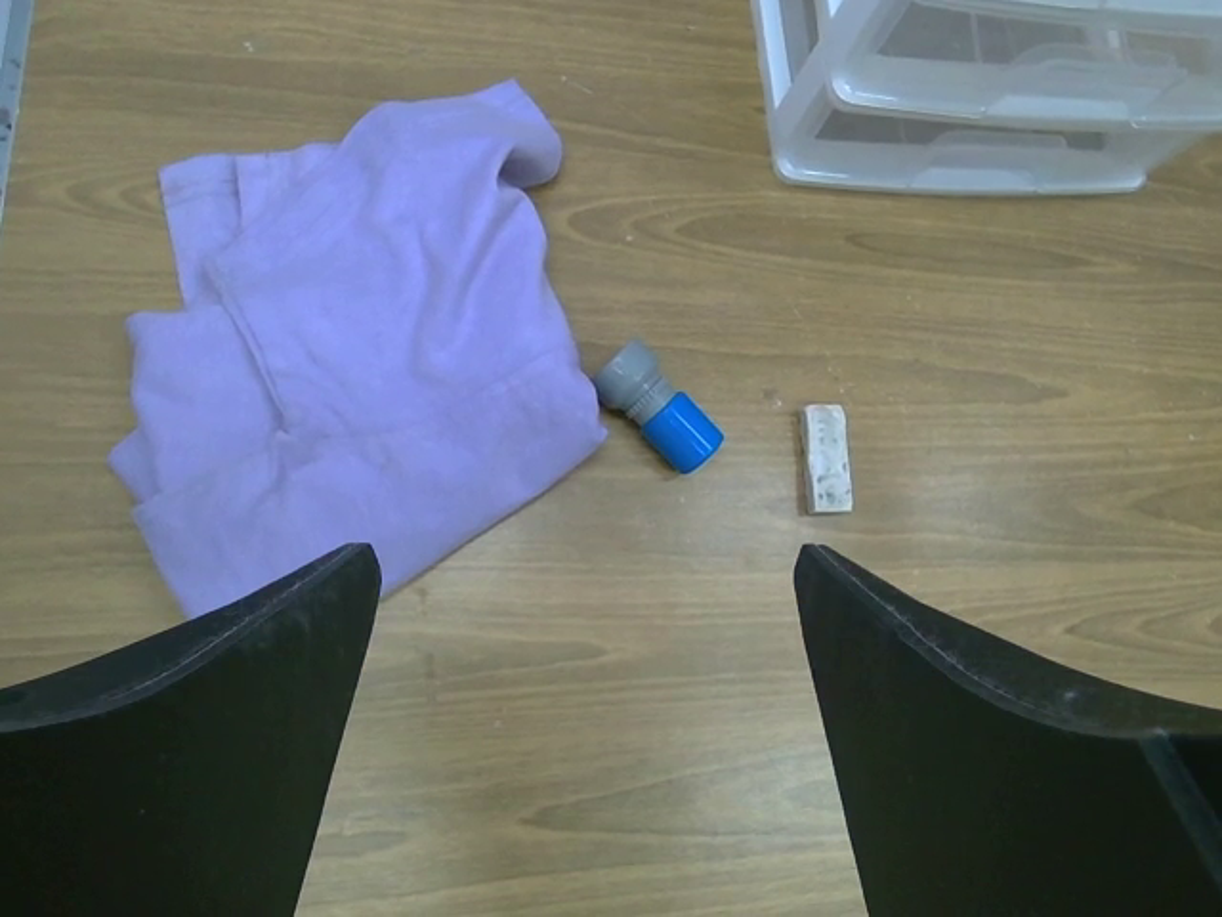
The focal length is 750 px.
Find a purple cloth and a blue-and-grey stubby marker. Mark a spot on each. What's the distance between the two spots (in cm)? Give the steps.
Purple cloth: at (363, 377), depth ~ 31.7 cm
Blue-and-grey stubby marker: at (634, 386), depth ~ 34.1 cm
Offset across the image ~ 11.6 cm
Depth offset = 34.1 - 31.7 = 2.4 cm
Total distance = sqrt(offset across the image**2 + depth offset**2) = sqrt(11.6**2 + 2.4**2) = 11.8 cm
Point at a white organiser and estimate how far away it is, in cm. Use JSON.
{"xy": [902, 142], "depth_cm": 38.0}
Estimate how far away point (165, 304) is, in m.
0.338
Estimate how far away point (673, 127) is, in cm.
40.0
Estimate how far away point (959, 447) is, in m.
0.398
